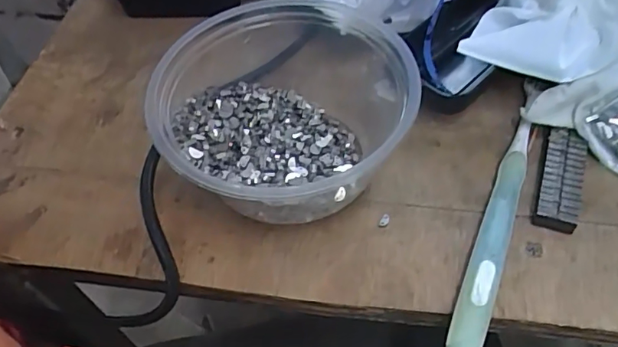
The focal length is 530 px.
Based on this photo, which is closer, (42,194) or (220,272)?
(220,272)

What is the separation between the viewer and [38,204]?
0.27m

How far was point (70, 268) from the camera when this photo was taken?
0.25 meters

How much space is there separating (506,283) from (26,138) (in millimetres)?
261

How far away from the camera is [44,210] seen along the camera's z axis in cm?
26.9

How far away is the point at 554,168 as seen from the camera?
24.7 cm

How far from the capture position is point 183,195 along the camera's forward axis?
0.869 ft

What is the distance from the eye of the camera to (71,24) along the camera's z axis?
1.170ft

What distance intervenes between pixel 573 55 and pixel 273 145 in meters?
0.15

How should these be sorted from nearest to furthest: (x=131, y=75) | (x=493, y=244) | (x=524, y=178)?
(x=493, y=244) → (x=524, y=178) → (x=131, y=75)

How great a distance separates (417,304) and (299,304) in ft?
0.17

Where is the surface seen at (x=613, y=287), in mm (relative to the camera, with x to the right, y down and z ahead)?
(129, 48, 221)

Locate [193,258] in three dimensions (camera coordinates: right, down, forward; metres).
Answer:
(-0.054, 0.040, 0.248)

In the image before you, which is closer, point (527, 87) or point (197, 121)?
point (197, 121)

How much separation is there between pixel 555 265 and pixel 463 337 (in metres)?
0.06

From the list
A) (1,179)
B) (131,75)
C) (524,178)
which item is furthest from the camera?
(131,75)

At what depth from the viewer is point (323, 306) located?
232 millimetres

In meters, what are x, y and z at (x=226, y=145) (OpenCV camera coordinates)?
(-0.037, -0.013, 0.239)

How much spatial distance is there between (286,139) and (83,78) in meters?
0.14

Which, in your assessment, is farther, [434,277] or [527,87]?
[527,87]

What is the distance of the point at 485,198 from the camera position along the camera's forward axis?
0.25 m

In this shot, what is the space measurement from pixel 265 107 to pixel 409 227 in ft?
0.30

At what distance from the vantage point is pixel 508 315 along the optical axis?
8.61 inches
